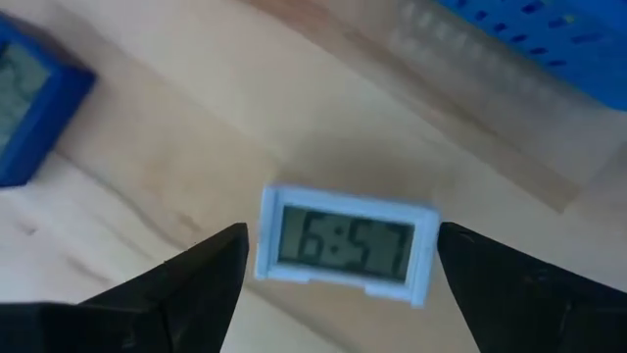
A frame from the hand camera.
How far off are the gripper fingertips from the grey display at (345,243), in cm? 0.4 cm
